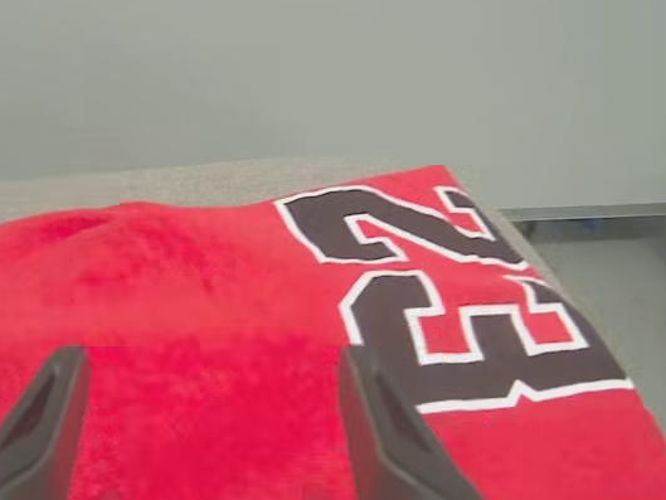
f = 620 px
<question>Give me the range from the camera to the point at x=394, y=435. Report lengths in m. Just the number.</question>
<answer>0.091</answer>
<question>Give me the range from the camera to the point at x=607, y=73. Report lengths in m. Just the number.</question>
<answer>0.673</answer>
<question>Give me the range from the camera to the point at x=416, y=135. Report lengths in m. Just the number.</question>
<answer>0.686</answer>
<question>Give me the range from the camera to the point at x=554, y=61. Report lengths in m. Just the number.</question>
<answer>0.653</answer>
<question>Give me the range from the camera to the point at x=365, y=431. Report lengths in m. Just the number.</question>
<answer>0.093</answer>
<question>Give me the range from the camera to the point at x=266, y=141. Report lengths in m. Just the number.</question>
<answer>0.649</answer>
